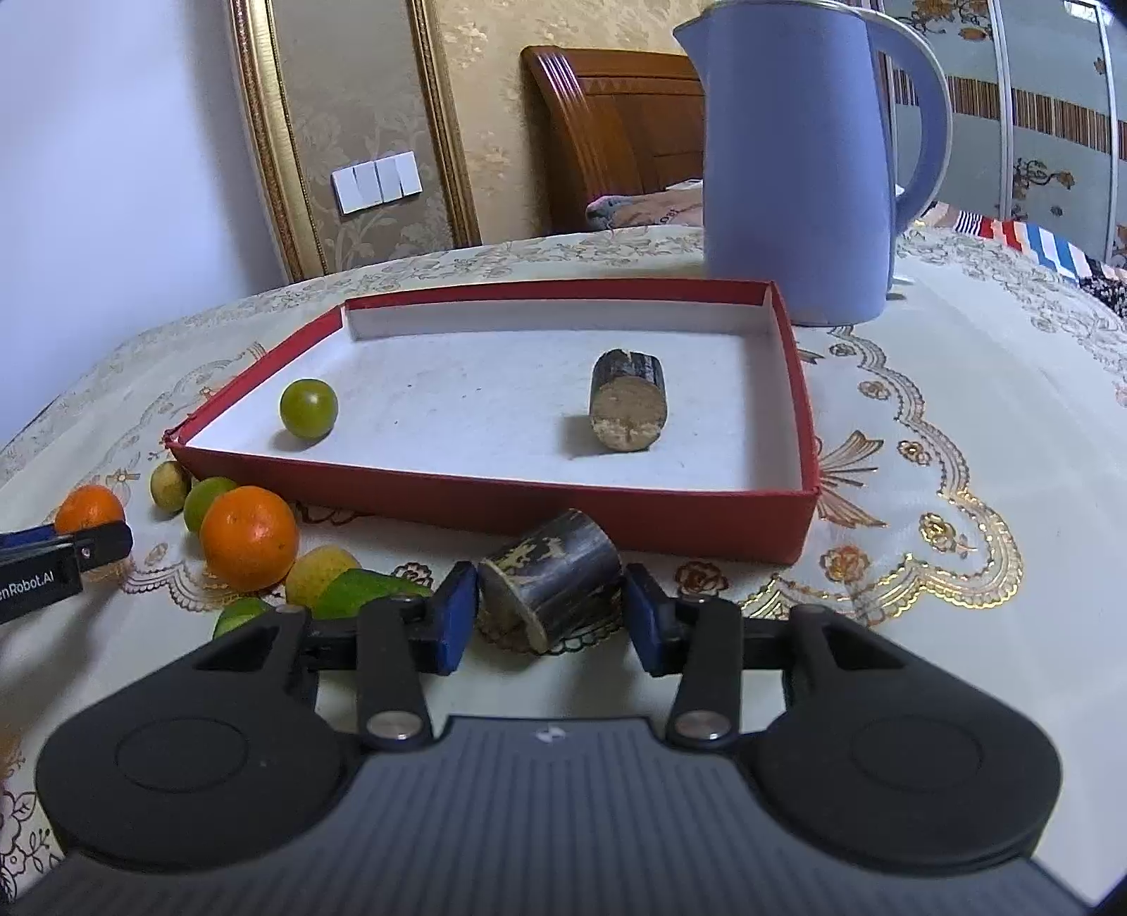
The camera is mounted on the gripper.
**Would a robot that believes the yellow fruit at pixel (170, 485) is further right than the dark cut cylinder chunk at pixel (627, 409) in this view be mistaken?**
yes

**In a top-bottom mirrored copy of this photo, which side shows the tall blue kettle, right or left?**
right

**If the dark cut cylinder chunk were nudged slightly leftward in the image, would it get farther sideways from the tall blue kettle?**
yes

